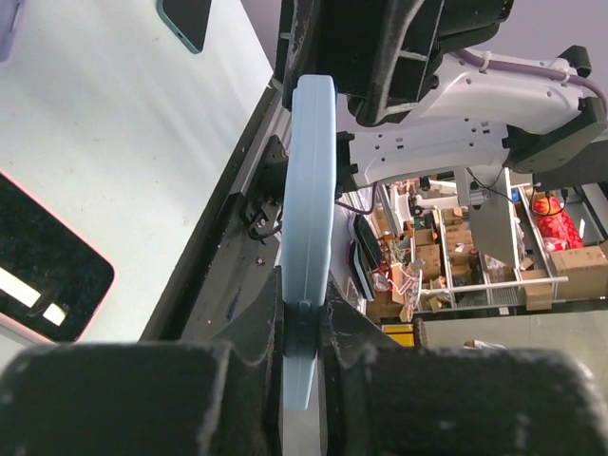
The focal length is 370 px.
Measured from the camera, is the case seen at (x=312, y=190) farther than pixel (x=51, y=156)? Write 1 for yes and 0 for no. 0
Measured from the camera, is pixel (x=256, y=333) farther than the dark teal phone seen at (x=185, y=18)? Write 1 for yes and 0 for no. 0
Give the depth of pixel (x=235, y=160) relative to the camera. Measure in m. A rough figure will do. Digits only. 0.52
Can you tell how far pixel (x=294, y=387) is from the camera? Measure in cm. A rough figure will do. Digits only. 12
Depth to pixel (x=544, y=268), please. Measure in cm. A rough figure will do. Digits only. 403
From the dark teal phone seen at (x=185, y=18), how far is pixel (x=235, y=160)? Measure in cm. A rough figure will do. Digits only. 18
